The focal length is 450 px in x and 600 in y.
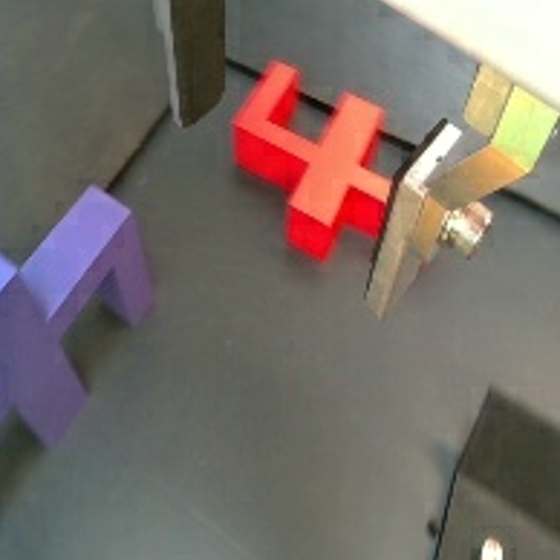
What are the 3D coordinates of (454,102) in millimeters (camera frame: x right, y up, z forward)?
(133, 102, 350)

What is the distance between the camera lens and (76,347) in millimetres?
283

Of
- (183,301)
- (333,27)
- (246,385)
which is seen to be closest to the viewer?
(246,385)

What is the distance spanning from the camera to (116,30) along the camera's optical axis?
1.131 feet

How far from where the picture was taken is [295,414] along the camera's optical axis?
26.9 centimetres

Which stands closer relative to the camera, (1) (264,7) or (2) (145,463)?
(2) (145,463)

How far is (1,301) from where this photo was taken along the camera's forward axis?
18.4 cm

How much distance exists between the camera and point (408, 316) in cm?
30.1

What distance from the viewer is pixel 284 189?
0.35 metres

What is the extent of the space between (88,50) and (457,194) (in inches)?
12.20

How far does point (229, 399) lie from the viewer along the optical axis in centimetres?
27.1

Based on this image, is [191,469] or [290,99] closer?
[191,469]

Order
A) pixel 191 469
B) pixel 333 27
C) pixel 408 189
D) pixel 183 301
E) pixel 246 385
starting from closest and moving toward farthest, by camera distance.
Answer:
pixel 408 189 < pixel 191 469 < pixel 246 385 < pixel 183 301 < pixel 333 27

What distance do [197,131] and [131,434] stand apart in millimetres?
198

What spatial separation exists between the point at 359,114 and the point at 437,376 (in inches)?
6.08

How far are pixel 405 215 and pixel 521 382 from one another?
21.1 centimetres

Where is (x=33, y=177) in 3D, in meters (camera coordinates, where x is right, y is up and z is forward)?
(-0.167, 0.052, 0.296)

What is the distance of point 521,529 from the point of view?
240 millimetres

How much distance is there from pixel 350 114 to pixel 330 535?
221 millimetres

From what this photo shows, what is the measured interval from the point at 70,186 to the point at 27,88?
5.6 cm

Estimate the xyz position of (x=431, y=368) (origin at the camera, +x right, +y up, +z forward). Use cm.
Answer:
(9.4, -4.1, 28.6)

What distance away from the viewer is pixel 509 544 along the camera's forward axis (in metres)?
0.24

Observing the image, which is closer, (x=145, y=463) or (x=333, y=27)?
(x=145, y=463)
